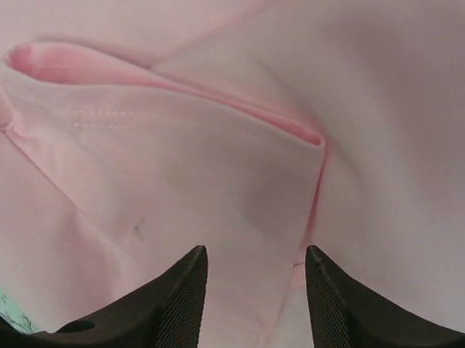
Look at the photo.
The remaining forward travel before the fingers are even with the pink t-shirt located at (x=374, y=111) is 5.5 centimeters.
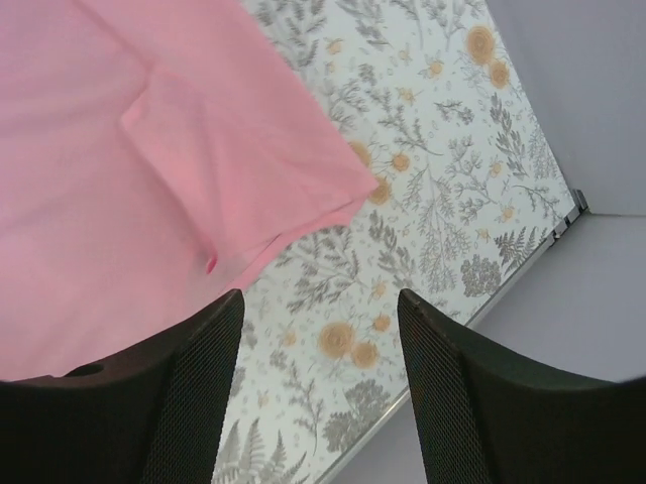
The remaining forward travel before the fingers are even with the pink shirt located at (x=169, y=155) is 18.5 centimeters.
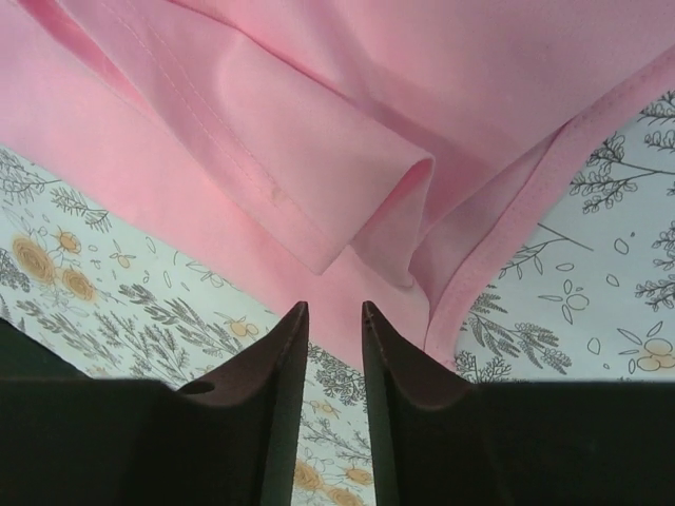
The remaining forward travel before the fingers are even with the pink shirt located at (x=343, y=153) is 3.5 centimeters.
